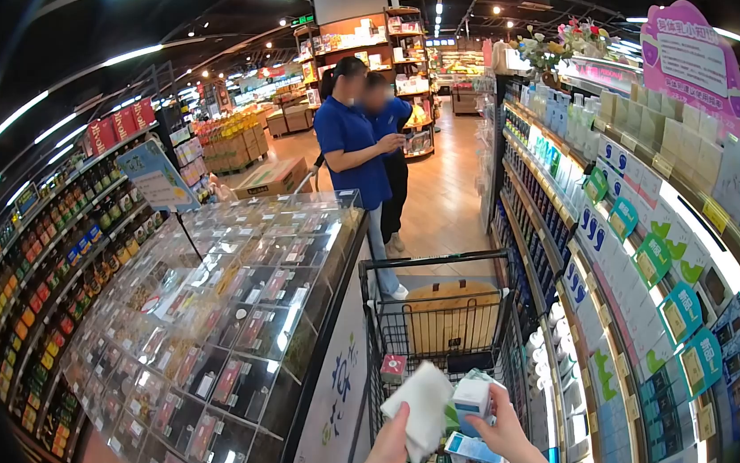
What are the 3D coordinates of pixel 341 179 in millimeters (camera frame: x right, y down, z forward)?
(-161, -297, 1539)

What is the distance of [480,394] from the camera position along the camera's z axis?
0.335 meters

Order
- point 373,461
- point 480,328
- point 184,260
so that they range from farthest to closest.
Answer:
point 184,260 → point 480,328 → point 373,461

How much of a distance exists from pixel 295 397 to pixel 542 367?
1.103 meters

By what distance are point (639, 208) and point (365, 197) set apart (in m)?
1.372

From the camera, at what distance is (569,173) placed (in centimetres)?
87.2

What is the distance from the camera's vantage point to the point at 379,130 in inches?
71.64

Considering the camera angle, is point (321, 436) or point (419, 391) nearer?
point (419, 391)

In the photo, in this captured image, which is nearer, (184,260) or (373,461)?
(373,461)

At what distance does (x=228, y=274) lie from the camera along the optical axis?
1103 millimetres

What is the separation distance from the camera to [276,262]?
1.091 m

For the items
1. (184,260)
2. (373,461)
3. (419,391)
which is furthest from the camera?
(184,260)

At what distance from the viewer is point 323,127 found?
134.3 centimetres

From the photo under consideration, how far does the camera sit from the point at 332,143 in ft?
4.494

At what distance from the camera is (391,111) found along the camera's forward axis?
71.62 inches

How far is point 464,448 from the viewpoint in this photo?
46.8 cm

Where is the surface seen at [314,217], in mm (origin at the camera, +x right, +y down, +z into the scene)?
(-278, -71, 1358)

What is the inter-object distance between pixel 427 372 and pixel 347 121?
1.268m

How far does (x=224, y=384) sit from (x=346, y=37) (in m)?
5.055

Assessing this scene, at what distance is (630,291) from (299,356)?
99.1 cm

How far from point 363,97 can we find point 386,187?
609mm

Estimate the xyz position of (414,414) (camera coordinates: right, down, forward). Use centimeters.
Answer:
(6.8, 29.6, 36.8)

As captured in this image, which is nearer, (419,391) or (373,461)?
(373,461)
